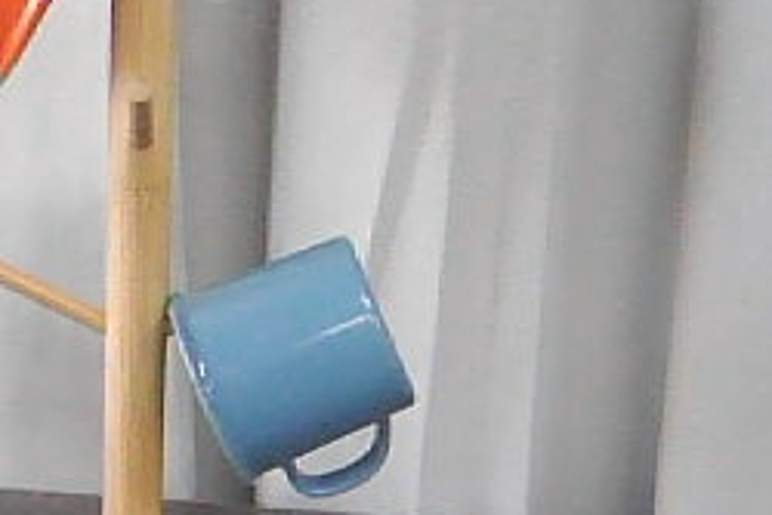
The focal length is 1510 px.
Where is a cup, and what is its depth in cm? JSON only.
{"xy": [291, 353], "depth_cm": 49.7}
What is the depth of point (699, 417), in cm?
66.6
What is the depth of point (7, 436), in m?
0.722
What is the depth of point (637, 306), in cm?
66.5
